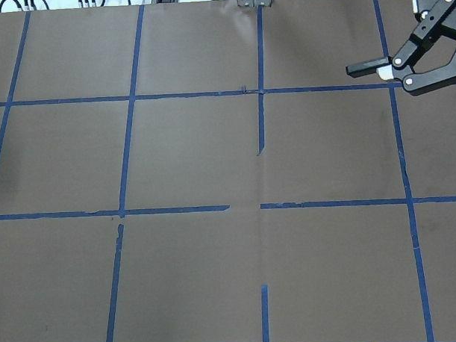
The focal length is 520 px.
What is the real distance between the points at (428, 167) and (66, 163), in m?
0.64
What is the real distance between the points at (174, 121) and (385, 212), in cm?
41.4
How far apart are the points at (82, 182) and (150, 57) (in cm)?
29.5
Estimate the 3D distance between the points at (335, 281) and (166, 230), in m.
0.29
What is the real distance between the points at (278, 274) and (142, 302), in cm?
22.0
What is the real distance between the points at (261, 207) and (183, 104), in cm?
26.4
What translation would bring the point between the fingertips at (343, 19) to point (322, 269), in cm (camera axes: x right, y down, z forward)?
3.4, 25.5, 38.4
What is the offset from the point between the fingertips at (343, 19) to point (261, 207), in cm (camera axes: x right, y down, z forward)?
-6.2, 15.5, 43.3
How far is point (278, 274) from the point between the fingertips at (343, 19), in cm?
46.6
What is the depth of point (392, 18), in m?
1.04
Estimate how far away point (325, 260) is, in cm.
83.6
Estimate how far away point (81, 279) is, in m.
0.85
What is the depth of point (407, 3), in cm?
104.9
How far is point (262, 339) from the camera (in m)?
0.79
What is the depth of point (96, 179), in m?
0.92
